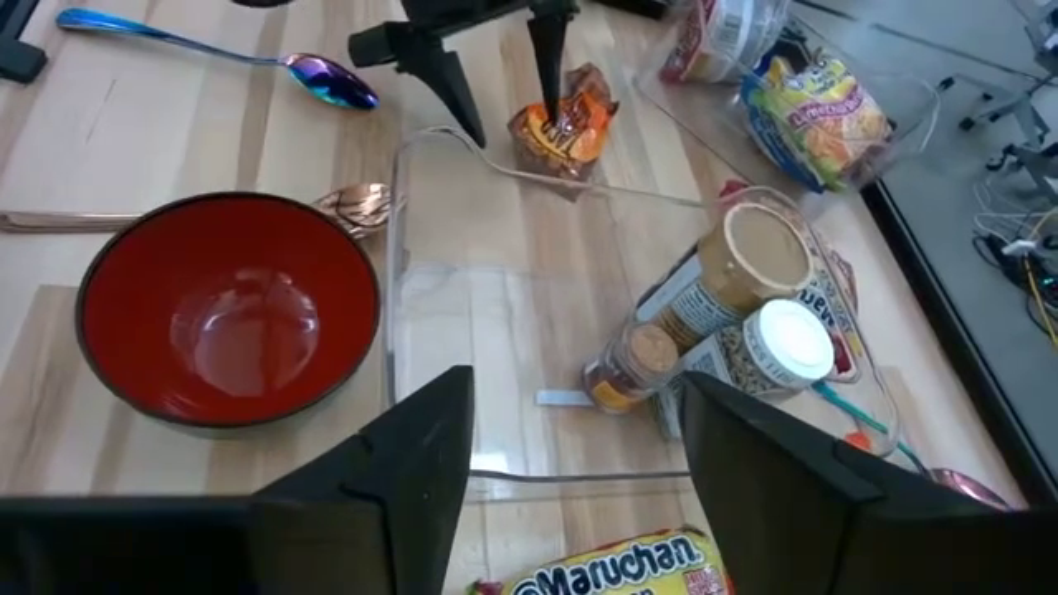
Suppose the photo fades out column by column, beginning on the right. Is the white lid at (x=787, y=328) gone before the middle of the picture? yes
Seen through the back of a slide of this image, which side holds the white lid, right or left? left
